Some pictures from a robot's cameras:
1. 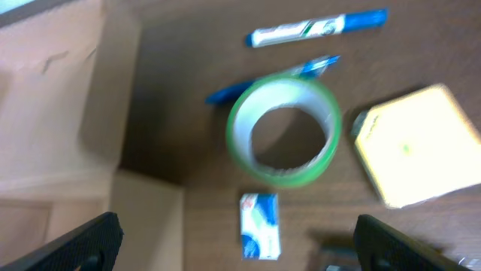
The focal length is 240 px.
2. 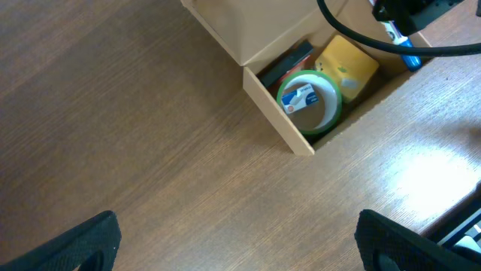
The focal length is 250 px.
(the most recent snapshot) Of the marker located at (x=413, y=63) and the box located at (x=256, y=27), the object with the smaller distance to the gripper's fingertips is the box.
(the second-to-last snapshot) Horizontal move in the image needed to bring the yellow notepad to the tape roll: left.
